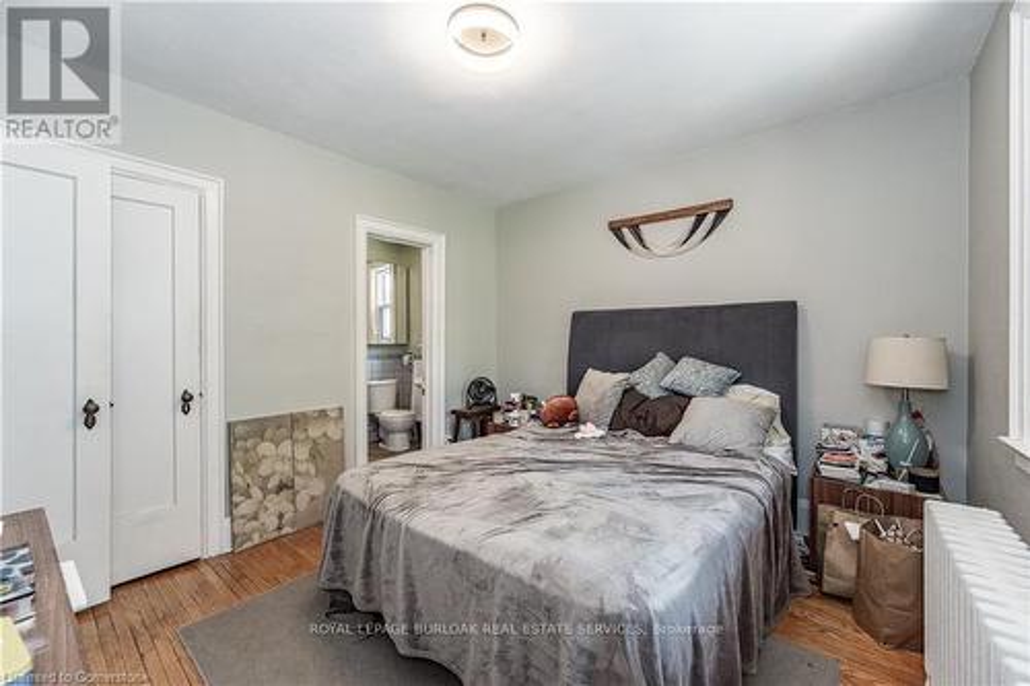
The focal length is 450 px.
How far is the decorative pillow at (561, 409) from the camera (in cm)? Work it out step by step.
Opposite edges: (539, 412), (578, 412)
Real span: about 27.7 cm
Span in pixels = 578 - 539 = 39 px
Depth = focal length * real span / span in pixels = 450 * 27.7 / 39 = 319.6 cm
